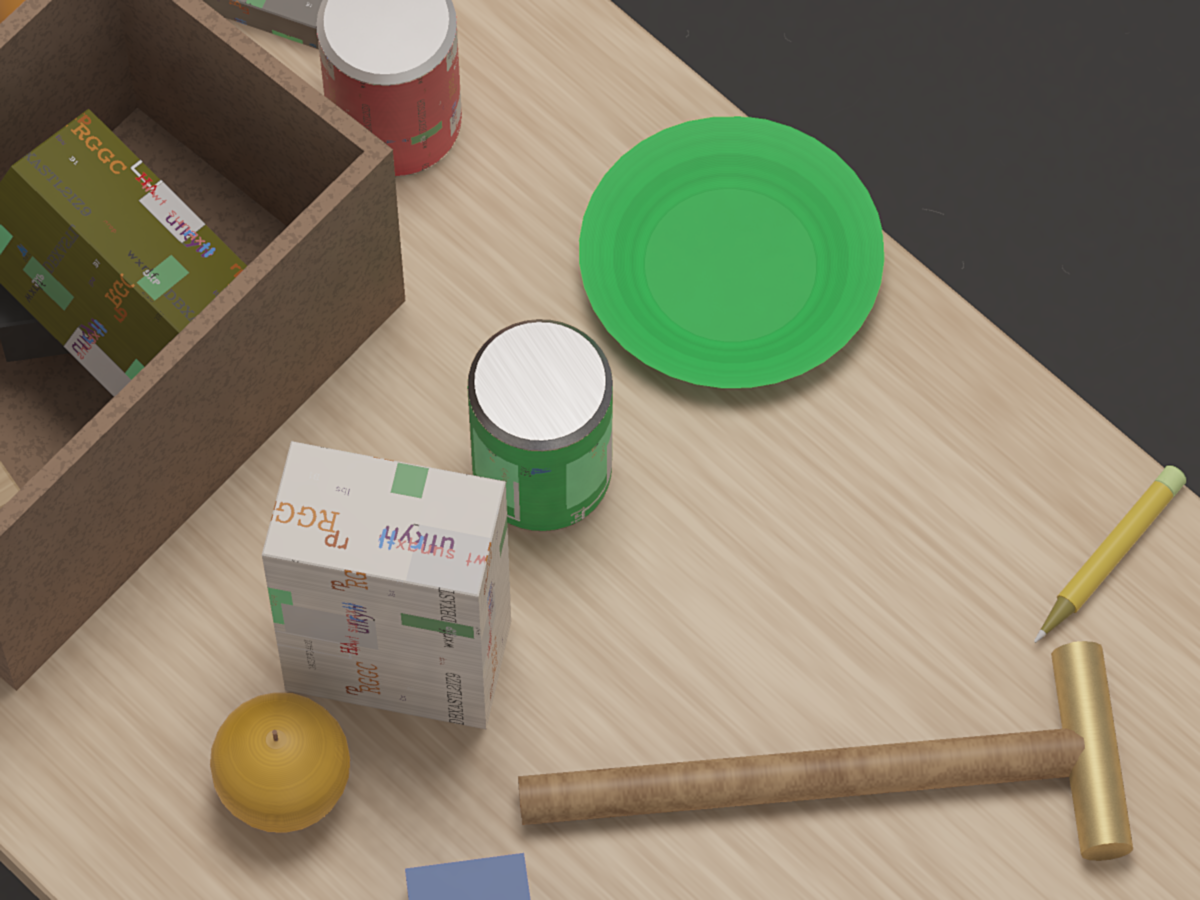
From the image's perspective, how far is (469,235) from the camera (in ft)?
7.728

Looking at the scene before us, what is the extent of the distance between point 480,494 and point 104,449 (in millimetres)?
190

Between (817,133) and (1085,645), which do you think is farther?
(817,133)

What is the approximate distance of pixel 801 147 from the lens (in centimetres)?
235.7

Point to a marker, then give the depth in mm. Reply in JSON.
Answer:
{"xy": [1114, 547], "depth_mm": 2265}

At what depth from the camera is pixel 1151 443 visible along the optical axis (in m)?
3.225

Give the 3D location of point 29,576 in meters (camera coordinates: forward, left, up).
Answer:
(2.158, 0.284, -0.063)

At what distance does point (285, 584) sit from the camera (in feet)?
6.924

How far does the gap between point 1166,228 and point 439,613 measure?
1.324m

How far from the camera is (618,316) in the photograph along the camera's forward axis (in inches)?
91.18

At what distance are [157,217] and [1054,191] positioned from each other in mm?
1241

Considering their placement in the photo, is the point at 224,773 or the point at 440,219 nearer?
the point at 224,773

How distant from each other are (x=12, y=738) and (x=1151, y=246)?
131.9 centimetres

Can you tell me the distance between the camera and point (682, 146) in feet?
7.742

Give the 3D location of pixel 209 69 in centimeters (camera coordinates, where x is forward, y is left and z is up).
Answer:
(225.7, 20.3, 19.8)

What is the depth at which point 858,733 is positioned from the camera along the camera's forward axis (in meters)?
2.235

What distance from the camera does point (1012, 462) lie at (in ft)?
7.544
